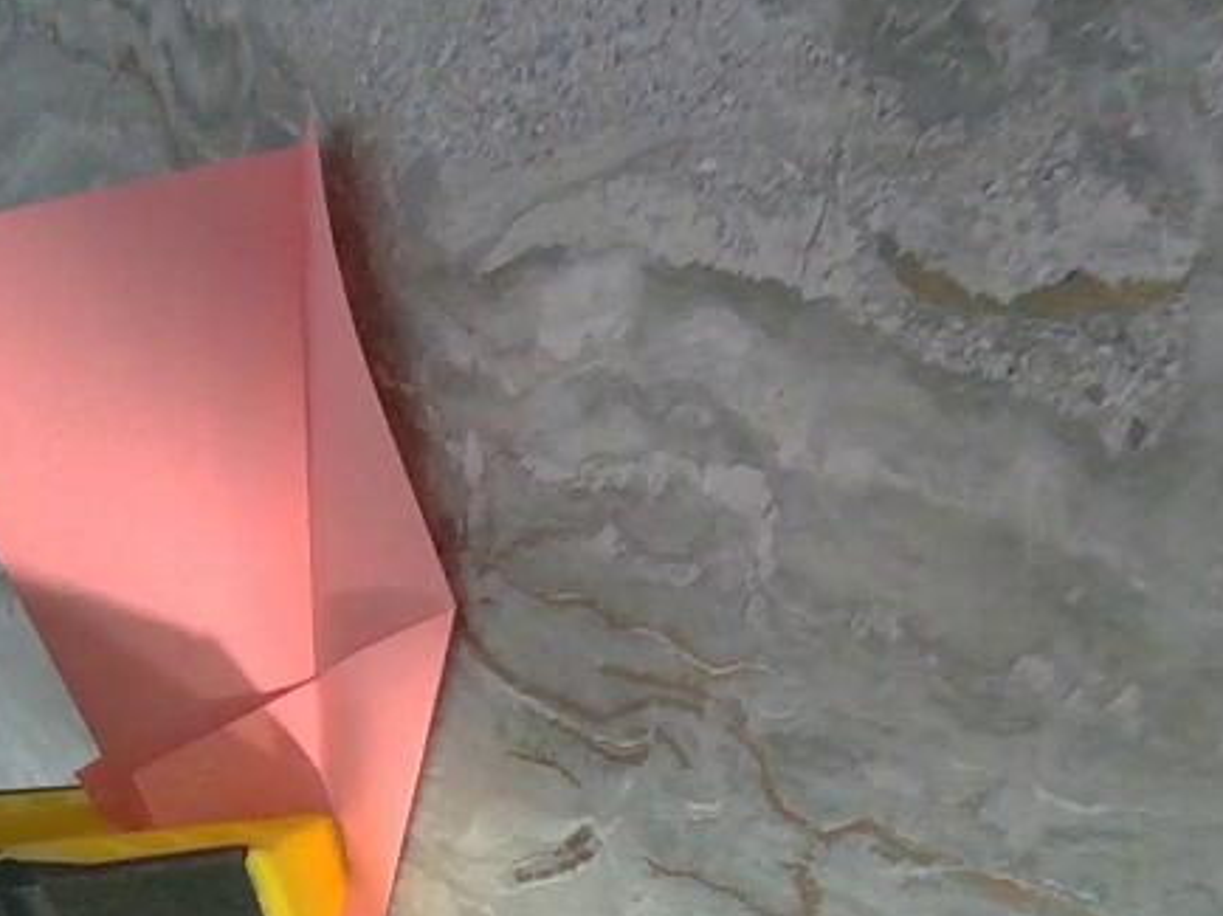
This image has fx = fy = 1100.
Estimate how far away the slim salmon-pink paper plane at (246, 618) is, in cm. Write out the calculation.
Actual size ≈ 7.7 cm
Edge pixels: (60, 675), (437, 561)
Size in the image = √((437 - 60)² + (675 - 561)²) = 394 px
Depth = focal length · actual size / size in the image = 1100 · 7.7 / 394 = 21.5 cm
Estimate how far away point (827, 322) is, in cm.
14.9
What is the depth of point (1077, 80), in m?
0.12
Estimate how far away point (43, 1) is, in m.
0.29
